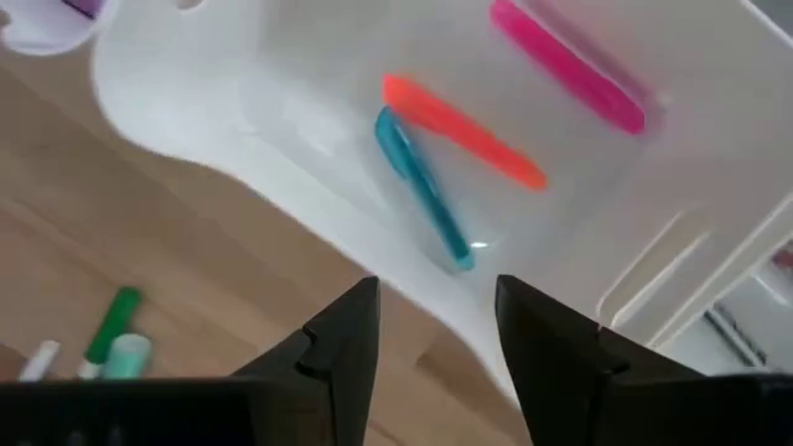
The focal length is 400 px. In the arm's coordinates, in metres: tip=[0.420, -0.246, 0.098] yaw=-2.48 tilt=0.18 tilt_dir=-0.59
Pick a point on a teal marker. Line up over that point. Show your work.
Teal marker: pixel (424, 186)
Going straight down, the gripper lands at: (435, 226)
Gap right in the picture ≈ -0.006 m
Gap up in the picture ≈ 0.020 m
Picture right, in the arm's axes = (cos(yaw), sin(yaw)) = (cos(-2.48), sin(-2.48)) = (-0.789, -0.614)
Picture up, in the arm's axes = (-sin(yaw), cos(yaw)) = (0.614, -0.789)
Move = gap right * picture right + gap up * picture up = -0.006 * (-0.789, -0.614) + 0.020 * (0.614, -0.789) = (0.017, -0.012) m
Target = tip + move = (0.420, -0.246) + (0.017, -0.012) = (0.437, -0.258) m
Distance to move = sqrt(0.017^2 + (-0.012)^2) = 0.021 m
Lined up before moving (within 0.02 m)? 0.021 >= 0.02, so no
